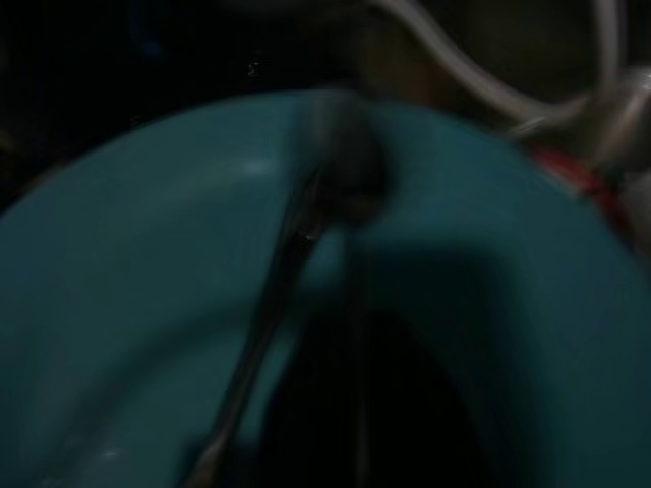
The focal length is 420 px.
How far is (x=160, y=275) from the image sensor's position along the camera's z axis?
5.01 inches

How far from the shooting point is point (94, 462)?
4.45 inches

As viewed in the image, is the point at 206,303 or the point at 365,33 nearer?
the point at 206,303

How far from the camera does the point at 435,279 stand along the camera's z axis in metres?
0.116

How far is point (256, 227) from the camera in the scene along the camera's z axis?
128 mm

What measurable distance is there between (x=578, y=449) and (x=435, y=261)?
0.192ft

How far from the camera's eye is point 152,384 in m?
0.121

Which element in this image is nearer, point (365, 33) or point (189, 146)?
point (189, 146)

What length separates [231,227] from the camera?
0.131 meters

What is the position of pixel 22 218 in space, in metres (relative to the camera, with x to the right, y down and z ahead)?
(-0.091, -0.006, 0.120)

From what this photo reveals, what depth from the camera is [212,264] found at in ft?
0.420

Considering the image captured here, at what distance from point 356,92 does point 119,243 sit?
86 millimetres

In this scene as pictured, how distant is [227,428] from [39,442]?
55 mm

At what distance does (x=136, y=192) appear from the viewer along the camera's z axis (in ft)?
0.425

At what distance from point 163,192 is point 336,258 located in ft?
0.204

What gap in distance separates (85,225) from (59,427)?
5.9 centimetres

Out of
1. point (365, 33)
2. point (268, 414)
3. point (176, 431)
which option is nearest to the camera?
point (268, 414)

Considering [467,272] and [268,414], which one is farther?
[467,272]

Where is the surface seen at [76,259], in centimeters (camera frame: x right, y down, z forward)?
(-7.7, 0.6, 12.4)

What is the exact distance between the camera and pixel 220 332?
121mm

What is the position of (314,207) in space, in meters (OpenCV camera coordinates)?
(-0.005, -0.009, 0.118)

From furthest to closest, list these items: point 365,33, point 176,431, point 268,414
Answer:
point 365,33
point 176,431
point 268,414

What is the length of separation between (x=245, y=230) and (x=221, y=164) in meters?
0.024
